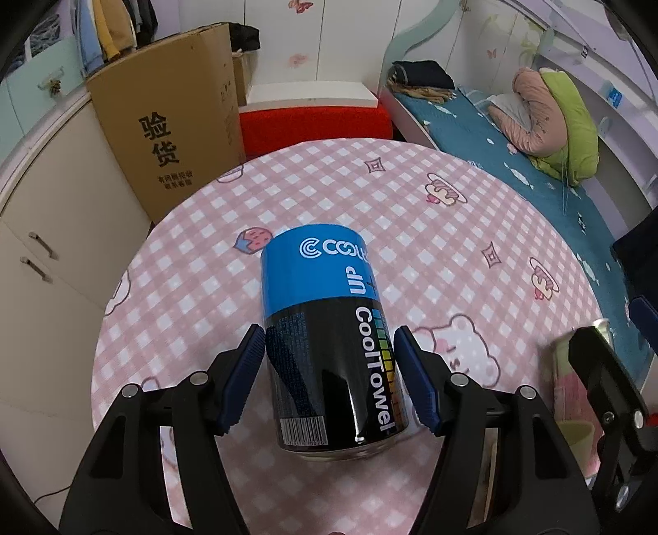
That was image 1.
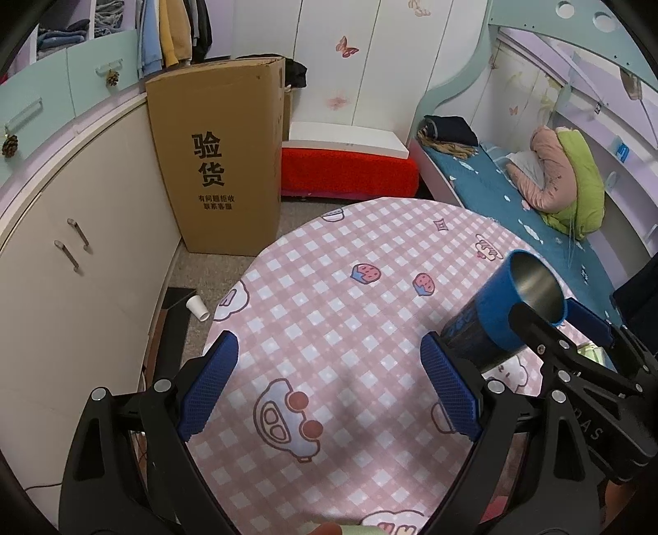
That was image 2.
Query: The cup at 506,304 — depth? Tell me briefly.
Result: Around 13.3cm.
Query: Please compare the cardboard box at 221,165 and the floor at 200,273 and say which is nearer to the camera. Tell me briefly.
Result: The cardboard box is in front.
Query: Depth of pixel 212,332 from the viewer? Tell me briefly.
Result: I'd estimate 20.2cm.
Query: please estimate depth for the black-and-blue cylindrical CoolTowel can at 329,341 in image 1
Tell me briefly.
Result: 9.6cm, roughly.
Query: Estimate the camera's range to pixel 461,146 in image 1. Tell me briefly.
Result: Depth: 84.6cm.
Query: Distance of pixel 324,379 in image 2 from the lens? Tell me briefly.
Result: I'd say 19.0cm.
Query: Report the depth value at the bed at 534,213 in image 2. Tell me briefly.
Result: Estimated at 103.5cm.
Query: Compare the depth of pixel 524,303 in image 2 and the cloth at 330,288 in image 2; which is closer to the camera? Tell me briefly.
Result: Pixel 524,303 in image 2 is closest.
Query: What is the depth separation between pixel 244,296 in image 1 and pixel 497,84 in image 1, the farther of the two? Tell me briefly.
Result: by 96.9cm
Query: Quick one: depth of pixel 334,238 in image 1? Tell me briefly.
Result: It's roughly 11.9cm from the lens.
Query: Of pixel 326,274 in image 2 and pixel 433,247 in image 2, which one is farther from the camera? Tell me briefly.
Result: pixel 433,247 in image 2
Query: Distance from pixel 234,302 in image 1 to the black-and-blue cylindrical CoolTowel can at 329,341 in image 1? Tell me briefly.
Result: roughly 10.3cm
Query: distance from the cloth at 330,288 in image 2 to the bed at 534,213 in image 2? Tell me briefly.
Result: It's about 141.3cm.
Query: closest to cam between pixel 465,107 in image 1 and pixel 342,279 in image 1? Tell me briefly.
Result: Pixel 342,279 in image 1, I think.
